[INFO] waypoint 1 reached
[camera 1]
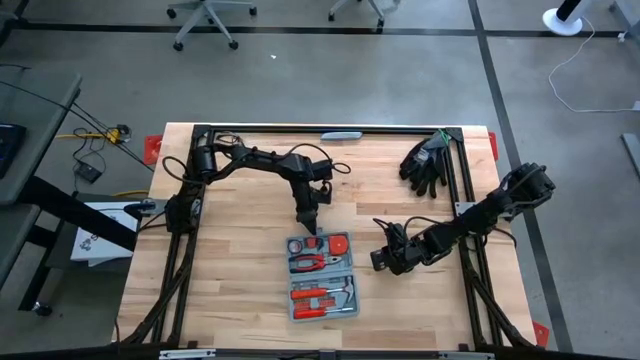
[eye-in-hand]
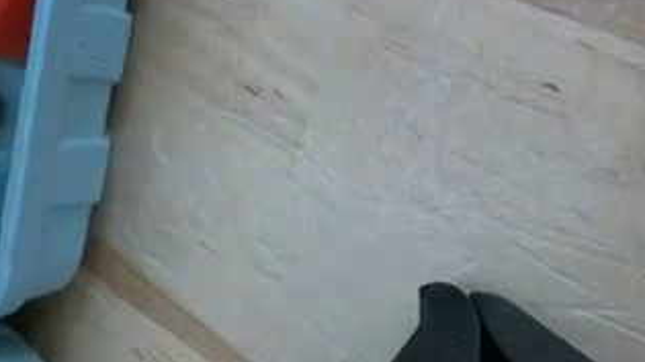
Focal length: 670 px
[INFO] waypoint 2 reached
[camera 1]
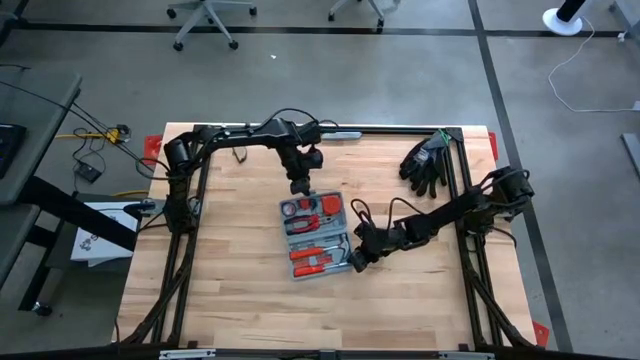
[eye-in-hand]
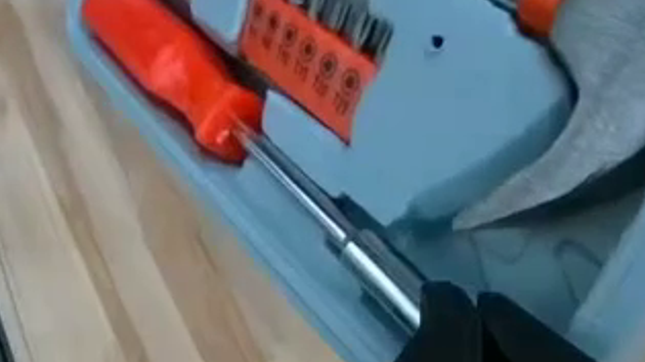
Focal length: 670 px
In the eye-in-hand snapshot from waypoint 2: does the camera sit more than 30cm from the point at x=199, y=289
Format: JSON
{"result": false}
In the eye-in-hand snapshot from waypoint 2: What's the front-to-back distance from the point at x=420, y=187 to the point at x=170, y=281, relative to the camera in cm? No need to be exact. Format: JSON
{"result_cm": 11}
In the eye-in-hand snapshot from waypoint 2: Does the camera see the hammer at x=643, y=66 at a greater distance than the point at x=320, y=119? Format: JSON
{"result": false}
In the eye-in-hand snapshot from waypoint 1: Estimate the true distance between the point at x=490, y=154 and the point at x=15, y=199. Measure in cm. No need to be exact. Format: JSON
{"result_cm": 9}
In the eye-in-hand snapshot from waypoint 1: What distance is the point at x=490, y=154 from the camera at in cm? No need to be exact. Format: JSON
{"result_cm": 10}
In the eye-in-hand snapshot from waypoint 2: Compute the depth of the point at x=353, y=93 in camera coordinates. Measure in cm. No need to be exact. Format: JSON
{"result_cm": 13}
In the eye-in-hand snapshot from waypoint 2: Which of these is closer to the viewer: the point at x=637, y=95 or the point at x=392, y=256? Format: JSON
{"result": "point at x=637, y=95"}
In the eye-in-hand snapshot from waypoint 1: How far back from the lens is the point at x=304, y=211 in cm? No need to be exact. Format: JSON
{"result_cm": 13}
